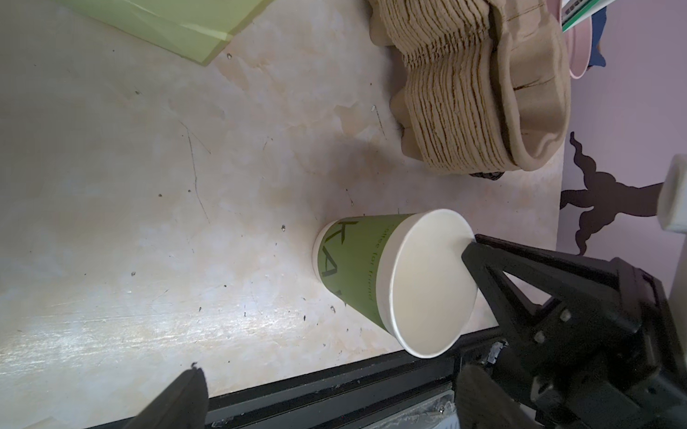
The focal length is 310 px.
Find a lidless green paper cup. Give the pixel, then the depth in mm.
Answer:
[355, 268], 215 mm

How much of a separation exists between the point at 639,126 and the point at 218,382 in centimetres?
81.2

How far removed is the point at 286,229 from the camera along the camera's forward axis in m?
0.26

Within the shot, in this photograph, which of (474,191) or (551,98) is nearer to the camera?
(551,98)

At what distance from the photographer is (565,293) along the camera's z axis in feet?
0.59

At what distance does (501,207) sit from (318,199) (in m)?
0.34

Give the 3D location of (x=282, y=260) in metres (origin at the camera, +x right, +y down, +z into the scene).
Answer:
(-0.050, 0.035, 0.254)

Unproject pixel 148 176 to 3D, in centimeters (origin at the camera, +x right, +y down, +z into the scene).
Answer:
(-12.3, -2.2, 19.0)

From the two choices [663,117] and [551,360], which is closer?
[551,360]

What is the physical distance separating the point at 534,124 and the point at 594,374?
195 millimetres

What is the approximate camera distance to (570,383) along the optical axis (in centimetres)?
17.9

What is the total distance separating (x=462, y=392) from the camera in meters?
0.10

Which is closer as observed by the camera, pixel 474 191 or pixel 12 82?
pixel 12 82

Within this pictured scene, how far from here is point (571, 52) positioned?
14.34 inches

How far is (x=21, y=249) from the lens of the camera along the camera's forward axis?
15.6cm

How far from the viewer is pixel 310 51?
26.0 centimetres

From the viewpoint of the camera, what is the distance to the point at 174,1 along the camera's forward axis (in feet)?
0.45

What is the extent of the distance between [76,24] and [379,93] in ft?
0.78
